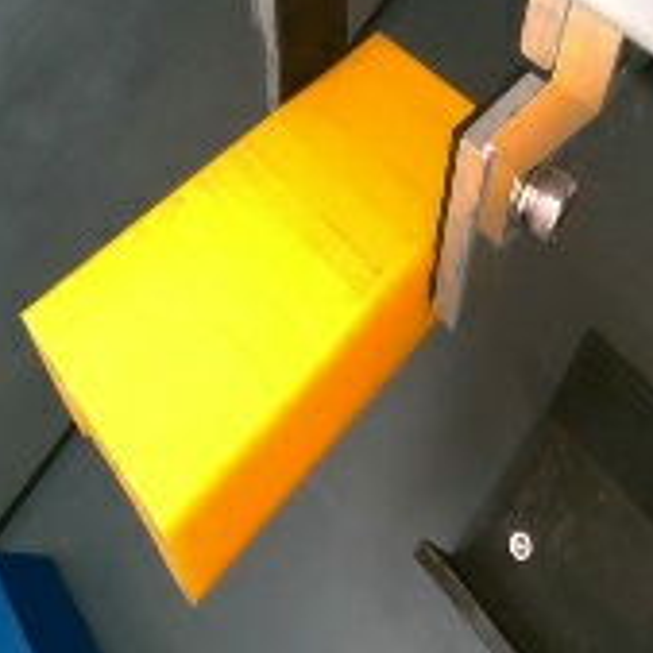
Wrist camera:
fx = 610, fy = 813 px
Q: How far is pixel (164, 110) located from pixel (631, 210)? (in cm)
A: I'd say 26.6 cm.
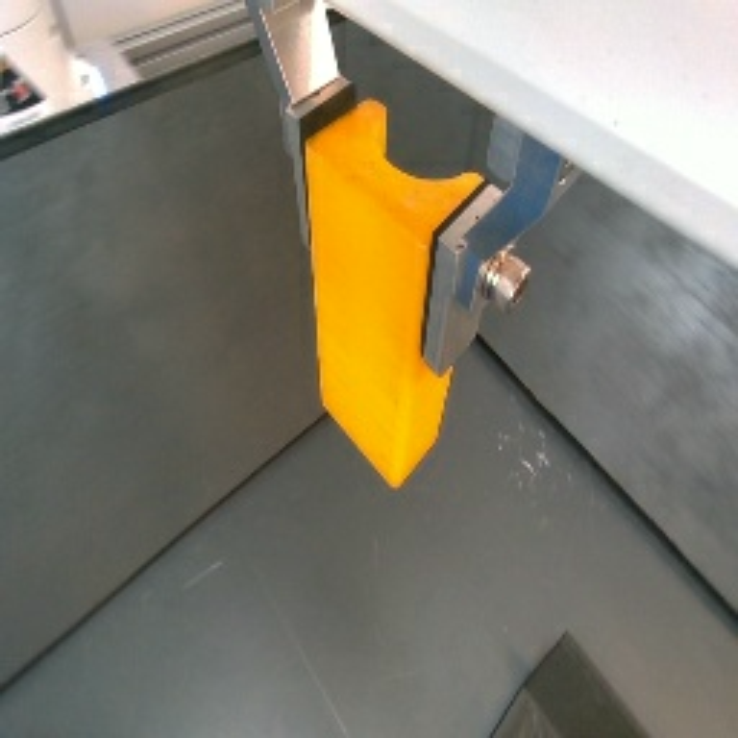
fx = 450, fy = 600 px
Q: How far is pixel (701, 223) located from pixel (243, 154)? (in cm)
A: I'd say 30.9 cm.
